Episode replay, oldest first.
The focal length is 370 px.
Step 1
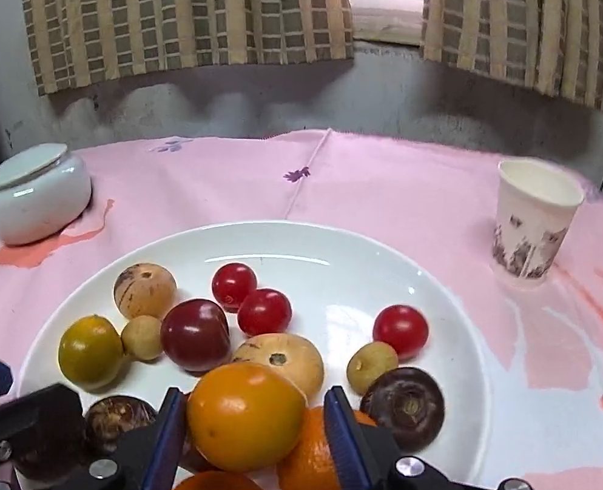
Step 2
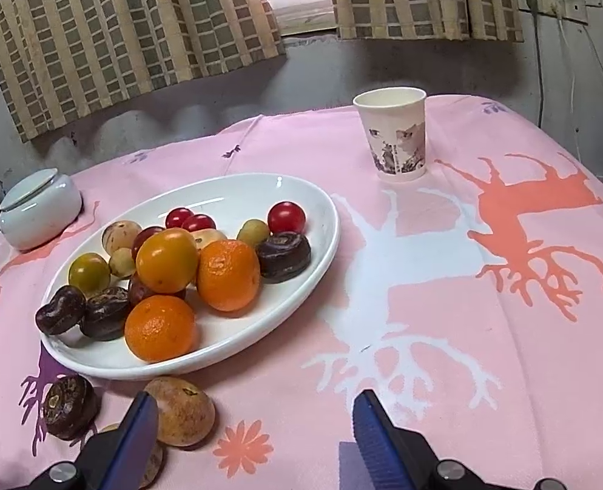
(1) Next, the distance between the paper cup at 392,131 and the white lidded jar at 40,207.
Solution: Approx. 17.9 inches
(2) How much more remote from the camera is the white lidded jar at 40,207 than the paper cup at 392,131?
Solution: Approx. 3.7 inches
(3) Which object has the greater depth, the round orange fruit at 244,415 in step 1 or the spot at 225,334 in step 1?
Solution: The spot at 225,334 in step 1
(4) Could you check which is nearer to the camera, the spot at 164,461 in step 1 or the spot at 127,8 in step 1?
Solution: The spot at 164,461 in step 1
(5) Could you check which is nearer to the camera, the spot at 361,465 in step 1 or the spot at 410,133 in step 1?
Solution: The spot at 361,465 in step 1
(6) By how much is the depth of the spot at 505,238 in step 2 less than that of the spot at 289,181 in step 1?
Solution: 5.4 inches
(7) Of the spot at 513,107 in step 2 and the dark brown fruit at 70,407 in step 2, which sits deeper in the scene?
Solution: The spot at 513,107 in step 2
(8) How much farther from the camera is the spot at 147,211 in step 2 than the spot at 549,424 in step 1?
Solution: 8.4 inches
